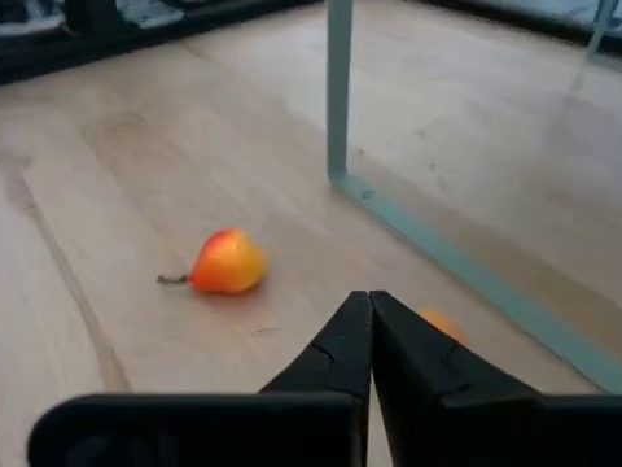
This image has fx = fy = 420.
### What's the depth of the point at (334, 83) in this frame? Answer in inches. A rough figure will do.
9 inches

### If you measured from the camera, would the point at (583, 114) or the point at (287, 299) be closer?
The point at (287, 299)

### depth from camera for the point at (64, 26)
Answer in inches. A rough figure will do.
17 inches

